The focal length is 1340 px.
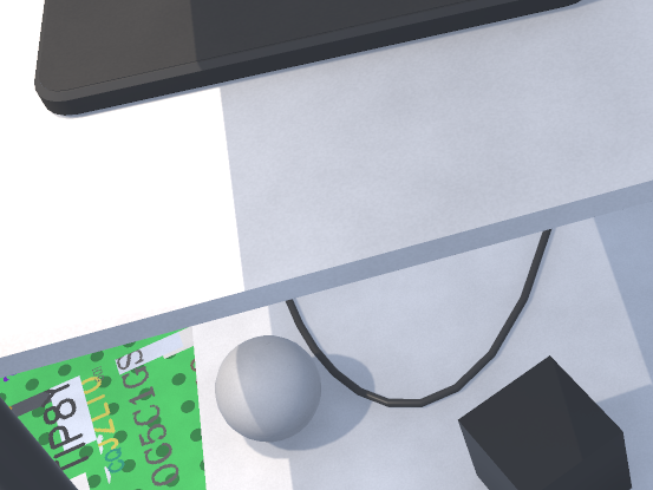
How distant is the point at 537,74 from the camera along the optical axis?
1.013 feet

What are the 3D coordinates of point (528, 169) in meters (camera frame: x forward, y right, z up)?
(0.292, 0.044, 0.017)

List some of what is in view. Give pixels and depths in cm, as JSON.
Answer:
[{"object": "ball", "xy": [268, 389], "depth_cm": 48.4}, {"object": "cube", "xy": [547, 452], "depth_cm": 43.5}]

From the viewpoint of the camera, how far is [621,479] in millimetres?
454

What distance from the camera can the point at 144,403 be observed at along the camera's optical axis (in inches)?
31.85

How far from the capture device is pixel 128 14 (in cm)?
34.7

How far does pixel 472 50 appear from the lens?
0.319 m

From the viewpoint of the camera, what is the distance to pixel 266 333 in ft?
1.791

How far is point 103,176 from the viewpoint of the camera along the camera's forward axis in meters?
0.324

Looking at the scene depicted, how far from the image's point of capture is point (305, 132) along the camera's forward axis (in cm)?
31.6
